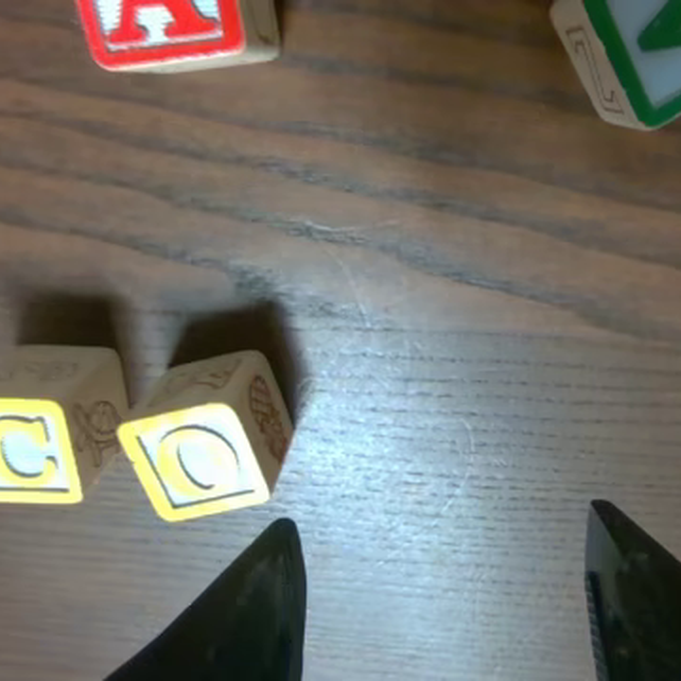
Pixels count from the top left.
alignment move for the cube near (165, 36) in meters?
left 0.048 m, then up 0.075 m
how far in front of the tool tip is the cube near (165, 36), along the approach
Give it in meters.
0.053 m
Given the gripper's current pointing direction, how far ahead of the fingertips is the block near (31, 417) in meters?
0.050 m
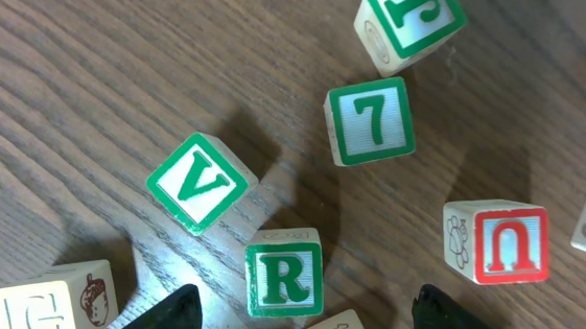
alignment move for the block near (202, 181) in meters?
left 0.039 m, then up 0.016 m
how far in front of the tool tip is the block near (202, 181), along the approach
Give it in meters.
0.048 m
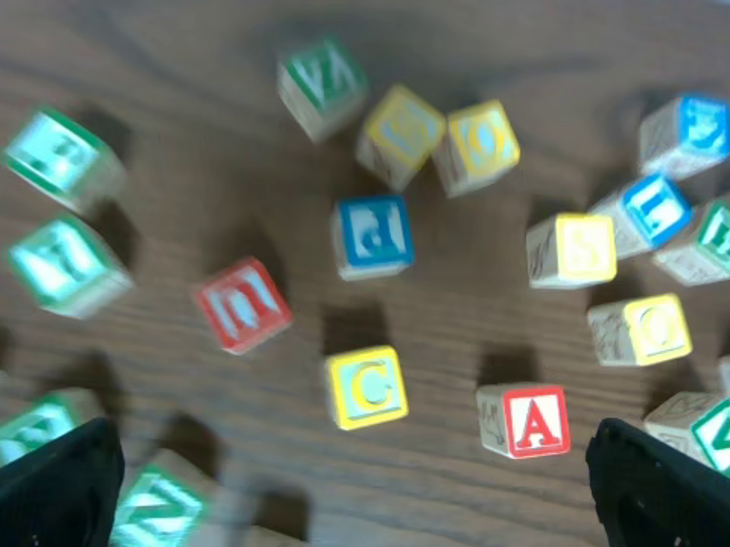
how far in front of the tool tip is the yellow block near (654, 313), along the approach
Give it in meters.
0.133 m
